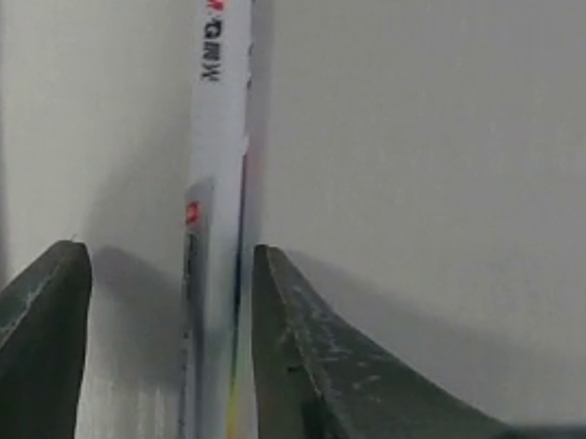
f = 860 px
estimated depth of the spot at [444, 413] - 3 inches
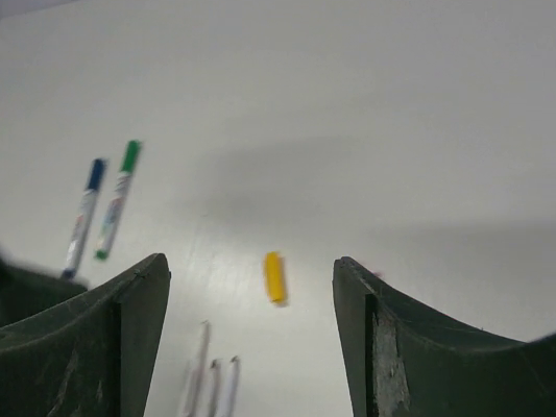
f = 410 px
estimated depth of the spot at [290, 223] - 14 inches
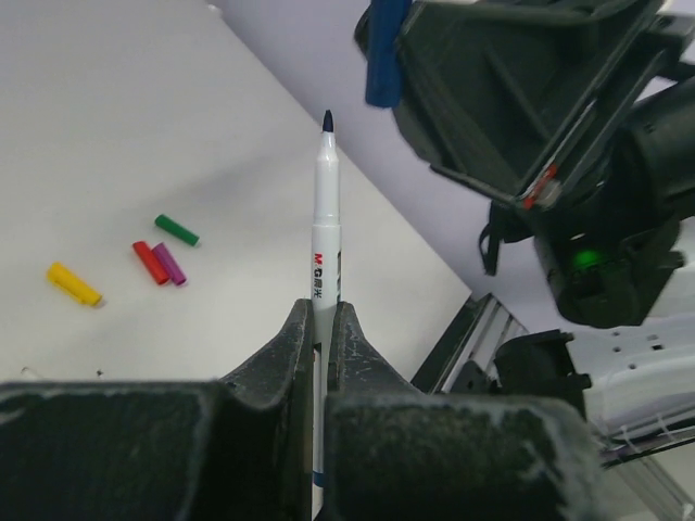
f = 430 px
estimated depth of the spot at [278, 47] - 30 inches
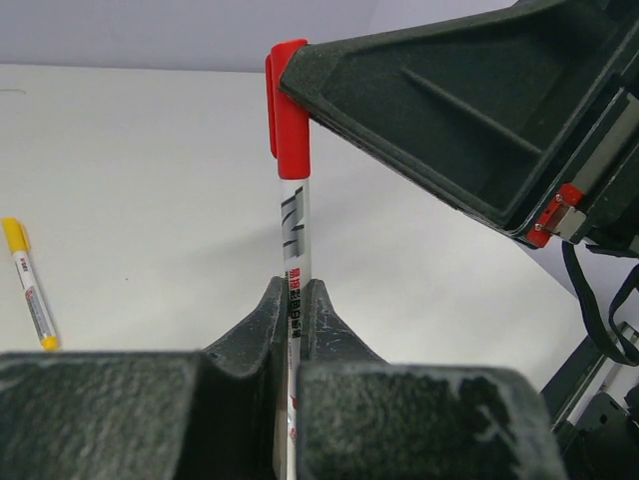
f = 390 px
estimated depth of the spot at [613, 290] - 23 inches
